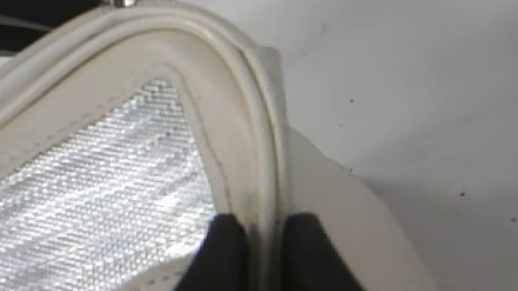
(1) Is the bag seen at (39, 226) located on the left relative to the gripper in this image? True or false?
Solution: true
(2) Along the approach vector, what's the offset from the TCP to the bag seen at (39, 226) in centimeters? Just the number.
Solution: 2.5
